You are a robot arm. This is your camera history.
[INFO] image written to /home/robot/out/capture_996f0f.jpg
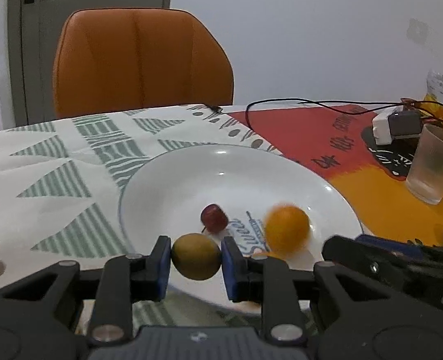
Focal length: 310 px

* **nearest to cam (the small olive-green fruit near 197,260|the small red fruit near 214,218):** small olive-green fruit
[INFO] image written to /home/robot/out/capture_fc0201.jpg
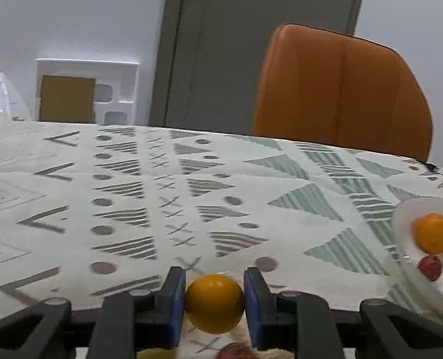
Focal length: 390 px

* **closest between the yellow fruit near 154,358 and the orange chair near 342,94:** yellow fruit
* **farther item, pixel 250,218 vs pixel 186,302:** pixel 250,218
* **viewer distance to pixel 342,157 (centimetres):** 54.0
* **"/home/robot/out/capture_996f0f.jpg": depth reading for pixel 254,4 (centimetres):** 103.6
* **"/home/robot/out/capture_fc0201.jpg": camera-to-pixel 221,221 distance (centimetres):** 33.9
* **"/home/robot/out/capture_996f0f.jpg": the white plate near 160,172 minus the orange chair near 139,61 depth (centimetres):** -41.7
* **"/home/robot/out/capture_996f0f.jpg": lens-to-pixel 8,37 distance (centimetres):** 109.6
